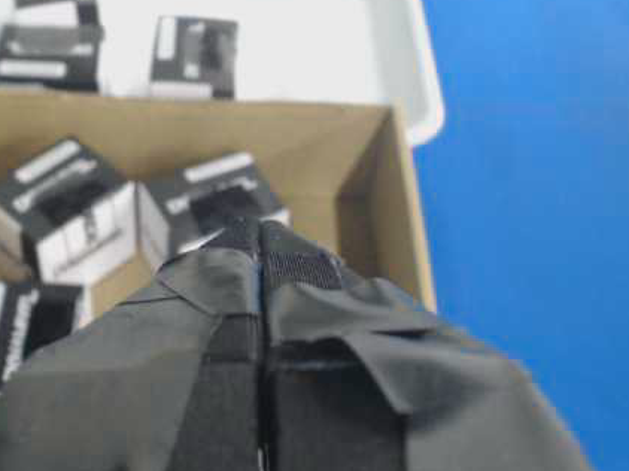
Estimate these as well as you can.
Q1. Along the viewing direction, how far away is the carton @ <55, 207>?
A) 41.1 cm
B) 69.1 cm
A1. A

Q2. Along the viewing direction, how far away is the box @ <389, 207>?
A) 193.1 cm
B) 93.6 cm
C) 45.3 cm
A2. C

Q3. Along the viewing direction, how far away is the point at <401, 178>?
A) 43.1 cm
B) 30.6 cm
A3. A

